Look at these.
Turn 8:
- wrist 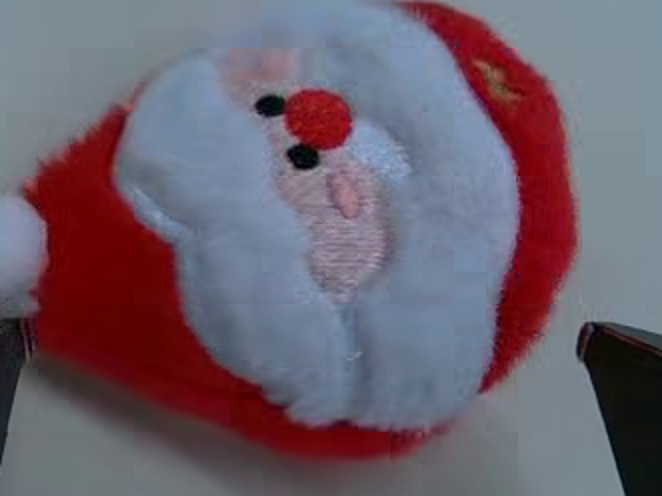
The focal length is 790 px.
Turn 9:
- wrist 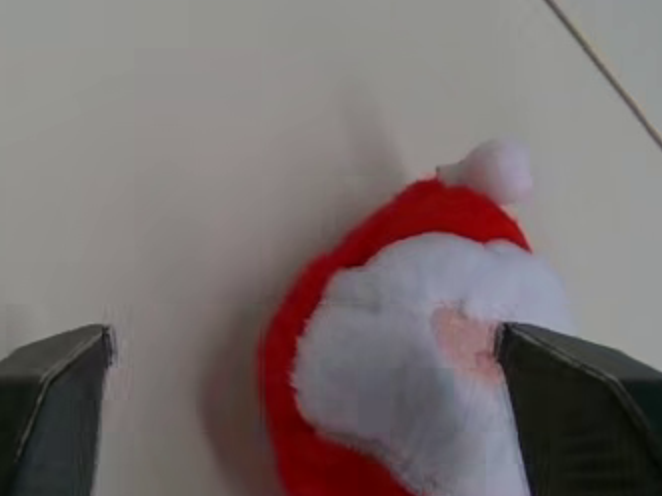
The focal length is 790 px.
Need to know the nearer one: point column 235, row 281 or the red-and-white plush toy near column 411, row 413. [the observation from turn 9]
The red-and-white plush toy near column 411, row 413
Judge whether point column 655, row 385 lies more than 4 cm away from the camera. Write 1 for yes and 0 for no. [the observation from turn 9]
1
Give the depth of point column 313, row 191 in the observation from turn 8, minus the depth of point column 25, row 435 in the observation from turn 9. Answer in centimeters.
4.2 cm
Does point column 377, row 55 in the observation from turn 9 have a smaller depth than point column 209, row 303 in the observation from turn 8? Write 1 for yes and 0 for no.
0
